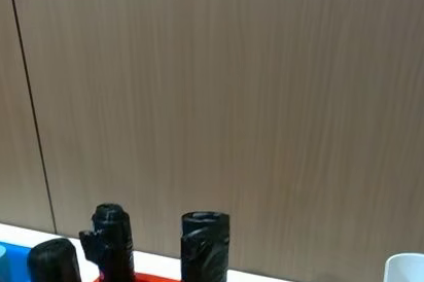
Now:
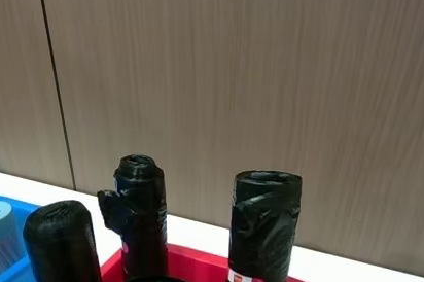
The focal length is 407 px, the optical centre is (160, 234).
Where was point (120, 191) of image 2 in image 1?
[97, 231]
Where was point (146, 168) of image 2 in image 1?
[116, 213]
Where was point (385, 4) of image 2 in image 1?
[287, 89]
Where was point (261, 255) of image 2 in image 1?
[203, 274]
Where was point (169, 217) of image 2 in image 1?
[135, 253]
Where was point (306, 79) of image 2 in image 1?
[238, 141]
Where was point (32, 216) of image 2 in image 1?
[33, 249]
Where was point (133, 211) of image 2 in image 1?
[107, 246]
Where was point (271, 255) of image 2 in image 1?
[211, 274]
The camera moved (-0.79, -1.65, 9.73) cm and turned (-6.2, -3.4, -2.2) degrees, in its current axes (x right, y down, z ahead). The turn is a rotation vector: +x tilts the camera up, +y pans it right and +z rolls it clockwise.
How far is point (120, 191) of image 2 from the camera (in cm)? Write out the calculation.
Same point in image 1: (97, 231)
Lens distortion: small
Without the rotation = (97, 231) rotated by (6.2, 3.4, 2.2) degrees = (122, 185)
Disparity in y = 185 - 191 = -6 px, too small to triangulate
Depth by eye: about 31.6 cm
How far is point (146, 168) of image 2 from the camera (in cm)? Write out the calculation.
Same point in image 1: (116, 213)
Lens distortion: small
Without the rotation = (116, 213) rotated by (6.2, 3.4, 2.2) degrees = (142, 167)
Disparity in x = 142 - 146 = -4 px, too small to triangulate
Depth by eye: about 30.8 cm
